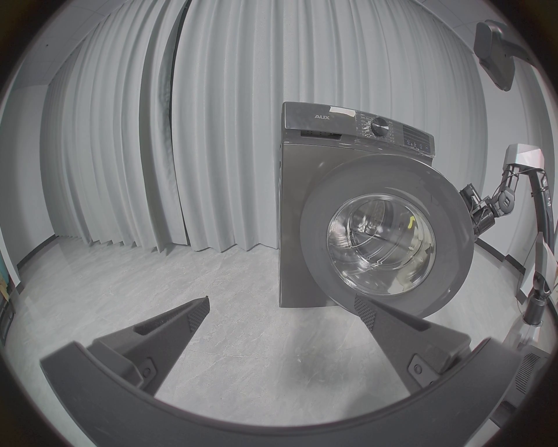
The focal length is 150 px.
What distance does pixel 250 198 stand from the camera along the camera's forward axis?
1.028m

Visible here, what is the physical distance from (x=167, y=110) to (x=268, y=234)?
3.774 feet

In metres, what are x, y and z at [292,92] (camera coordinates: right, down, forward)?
(0.085, -0.810, 0.756)

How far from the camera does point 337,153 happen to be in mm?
408

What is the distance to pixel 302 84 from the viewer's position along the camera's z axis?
708 millimetres

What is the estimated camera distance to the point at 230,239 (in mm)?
1161

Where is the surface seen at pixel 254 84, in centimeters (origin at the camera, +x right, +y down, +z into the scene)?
(-15.4, -87.4, 74.0)

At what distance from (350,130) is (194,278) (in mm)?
1084

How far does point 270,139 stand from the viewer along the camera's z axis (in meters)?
0.846

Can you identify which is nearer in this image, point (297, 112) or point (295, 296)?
point (297, 112)

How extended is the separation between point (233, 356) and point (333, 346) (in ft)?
1.341

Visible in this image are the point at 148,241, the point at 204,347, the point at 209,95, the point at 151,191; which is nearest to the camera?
the point at 204,347

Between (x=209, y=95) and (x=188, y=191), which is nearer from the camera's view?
(x=209, y=95)

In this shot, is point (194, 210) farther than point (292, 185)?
Yes

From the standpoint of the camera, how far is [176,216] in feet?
3.319

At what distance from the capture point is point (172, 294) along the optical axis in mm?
718

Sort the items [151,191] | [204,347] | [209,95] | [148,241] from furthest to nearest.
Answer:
[148,241], [151,191], [209,95], [204,347]

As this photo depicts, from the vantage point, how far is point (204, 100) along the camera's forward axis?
0.704 metres

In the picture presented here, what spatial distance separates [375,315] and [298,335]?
25.85 inches

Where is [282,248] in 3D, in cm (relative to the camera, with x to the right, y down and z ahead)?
(1.3, 9.2, 54.1)

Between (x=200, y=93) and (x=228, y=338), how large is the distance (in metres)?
1.338

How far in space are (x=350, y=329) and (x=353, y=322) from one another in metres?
0.045

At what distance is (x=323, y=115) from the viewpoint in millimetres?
363
